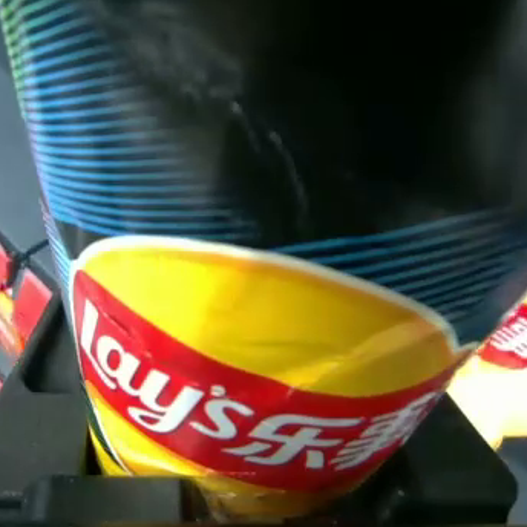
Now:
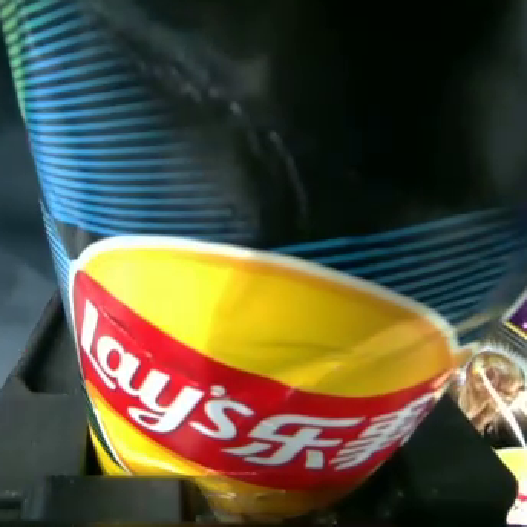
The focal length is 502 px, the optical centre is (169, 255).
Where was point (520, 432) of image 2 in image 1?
hidden
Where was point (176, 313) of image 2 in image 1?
moved
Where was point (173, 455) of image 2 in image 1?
moved
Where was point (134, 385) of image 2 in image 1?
on the gripper
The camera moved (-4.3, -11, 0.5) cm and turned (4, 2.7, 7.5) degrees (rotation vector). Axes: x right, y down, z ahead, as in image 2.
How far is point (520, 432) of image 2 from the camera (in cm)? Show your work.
Match in image 1: hidden, so can't triangulate
Estimated depth ≈ 24.1 cm
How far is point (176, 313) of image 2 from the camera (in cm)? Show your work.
Match in image 1: it moved, so can't triangulate
Estimated depth ≈ 5.4 cm
